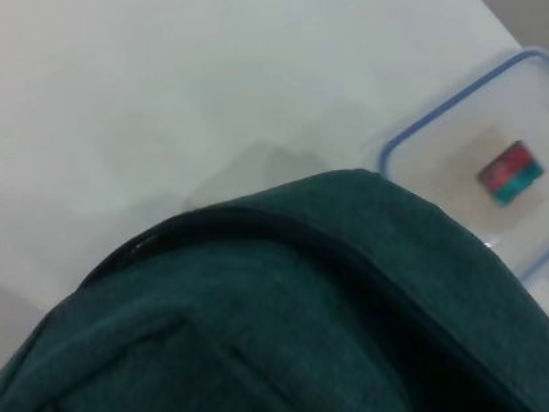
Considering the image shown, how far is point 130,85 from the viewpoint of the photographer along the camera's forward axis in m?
0.45

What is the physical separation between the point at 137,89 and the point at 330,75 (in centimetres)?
17.1

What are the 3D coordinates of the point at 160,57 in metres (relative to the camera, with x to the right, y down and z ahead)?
(-0.068, -0.088, 0.478)

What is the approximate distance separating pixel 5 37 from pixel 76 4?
0.06 meters

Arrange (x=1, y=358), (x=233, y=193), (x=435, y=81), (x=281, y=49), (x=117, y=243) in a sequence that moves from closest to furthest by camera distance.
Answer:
(x=1, y=358), (x=117, y=243), (x=233, y=193), (x=281, y=49), (x=435, y=81)

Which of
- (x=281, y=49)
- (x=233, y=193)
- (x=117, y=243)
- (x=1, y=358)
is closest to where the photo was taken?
(x=1, y=358)

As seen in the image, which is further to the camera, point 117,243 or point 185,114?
point 185,114

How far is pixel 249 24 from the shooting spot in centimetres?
54.8

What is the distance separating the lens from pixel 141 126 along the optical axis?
1.444ft

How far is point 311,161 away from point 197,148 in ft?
0.28

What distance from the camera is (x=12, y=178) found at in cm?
37.5

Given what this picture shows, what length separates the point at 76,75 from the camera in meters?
0.43

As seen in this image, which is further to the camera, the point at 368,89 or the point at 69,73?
the point at 368,89

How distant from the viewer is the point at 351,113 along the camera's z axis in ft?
1.85

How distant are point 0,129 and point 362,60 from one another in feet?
1.01

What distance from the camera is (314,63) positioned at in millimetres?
569

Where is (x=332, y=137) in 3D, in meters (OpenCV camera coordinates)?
(0.039, -0.046, 0.539)

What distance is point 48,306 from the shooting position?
0.35 metres

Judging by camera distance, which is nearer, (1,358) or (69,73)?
(1,358)

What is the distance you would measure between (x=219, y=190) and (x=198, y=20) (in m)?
0.13

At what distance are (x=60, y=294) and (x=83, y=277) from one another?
0.049 ft

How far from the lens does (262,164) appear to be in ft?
1.58

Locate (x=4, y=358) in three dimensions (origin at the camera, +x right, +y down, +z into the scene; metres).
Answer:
(-0.109, 0.062, 0.328)
